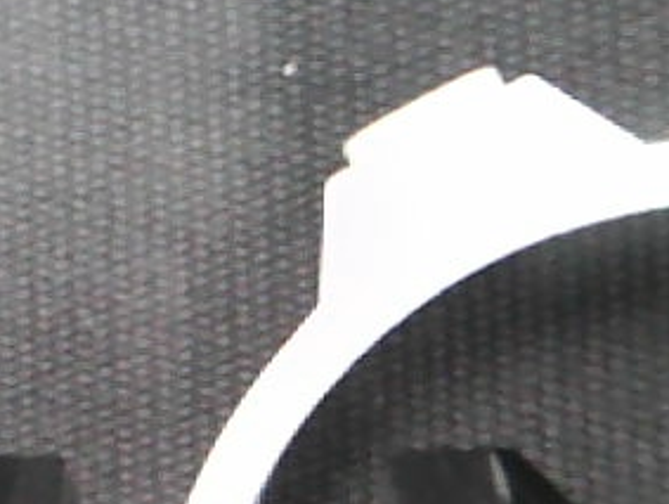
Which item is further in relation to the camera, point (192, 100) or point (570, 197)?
point (192, 100)

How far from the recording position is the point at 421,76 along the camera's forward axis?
0.415ft

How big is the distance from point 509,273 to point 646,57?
26 millimetres

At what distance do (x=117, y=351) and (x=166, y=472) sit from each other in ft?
0.048

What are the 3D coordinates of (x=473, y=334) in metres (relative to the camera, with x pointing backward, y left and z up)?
(-0.127, -0.015, -0.009)

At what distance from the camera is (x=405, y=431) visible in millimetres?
128

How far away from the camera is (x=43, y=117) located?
0.132 m

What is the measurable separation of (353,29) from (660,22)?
0.031 meters

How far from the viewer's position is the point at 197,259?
13.0 cm

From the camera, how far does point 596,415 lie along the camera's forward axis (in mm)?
126

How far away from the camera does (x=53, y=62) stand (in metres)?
0.132

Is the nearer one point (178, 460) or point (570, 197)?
point (570, 197)

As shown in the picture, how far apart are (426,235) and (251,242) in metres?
0.021

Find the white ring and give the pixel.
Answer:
(412, 199)

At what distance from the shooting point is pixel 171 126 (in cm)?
13.0

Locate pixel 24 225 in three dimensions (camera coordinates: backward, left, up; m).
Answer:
(-0.133, 0.036, 0.003)

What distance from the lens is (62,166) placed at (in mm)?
132

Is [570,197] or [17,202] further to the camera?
[17,202]
